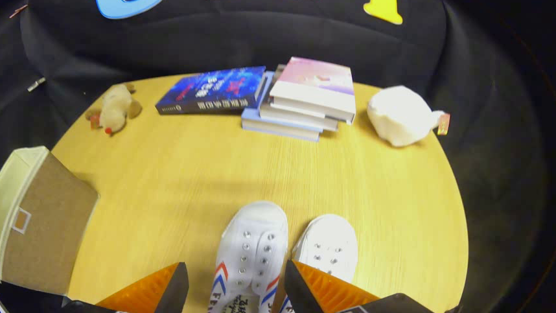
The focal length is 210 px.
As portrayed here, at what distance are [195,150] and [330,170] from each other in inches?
10.34

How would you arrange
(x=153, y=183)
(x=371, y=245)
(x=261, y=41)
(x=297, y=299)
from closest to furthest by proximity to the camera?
(x=297, y=299) < (x=371, y=245) < (x=153, y=183) < (x=261, y=41)

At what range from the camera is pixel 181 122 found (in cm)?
46.6

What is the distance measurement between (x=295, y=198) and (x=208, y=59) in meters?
0.638

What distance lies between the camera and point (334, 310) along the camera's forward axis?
7.2cm

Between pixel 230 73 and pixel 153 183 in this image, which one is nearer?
pixel 153 183

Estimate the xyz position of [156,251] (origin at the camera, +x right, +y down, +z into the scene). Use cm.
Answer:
(-17.9, 16.3, 25.1)

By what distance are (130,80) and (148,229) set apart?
0.808 m

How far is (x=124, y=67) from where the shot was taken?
25.66 inches

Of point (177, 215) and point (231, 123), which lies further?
point (231, 123)

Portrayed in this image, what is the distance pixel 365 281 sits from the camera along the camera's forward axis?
0.234 metres

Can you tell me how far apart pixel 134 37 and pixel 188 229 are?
802 millimetres

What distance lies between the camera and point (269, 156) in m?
0.392

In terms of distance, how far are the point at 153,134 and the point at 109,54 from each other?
1.982ft

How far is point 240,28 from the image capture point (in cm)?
56.4

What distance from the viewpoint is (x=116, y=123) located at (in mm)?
436

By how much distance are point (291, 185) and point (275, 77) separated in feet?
1.016

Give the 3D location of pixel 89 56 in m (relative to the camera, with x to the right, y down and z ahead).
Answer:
(-0.773, -0.565, 0.557)

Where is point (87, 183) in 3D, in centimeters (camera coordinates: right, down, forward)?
(-41.7, 5.3, 33.0)

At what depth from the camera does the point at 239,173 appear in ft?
1.182

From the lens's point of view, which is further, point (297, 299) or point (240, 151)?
point (240, 151)

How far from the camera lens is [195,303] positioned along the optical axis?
0.665 ft

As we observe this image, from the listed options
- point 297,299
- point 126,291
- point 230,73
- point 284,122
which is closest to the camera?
point 126,291
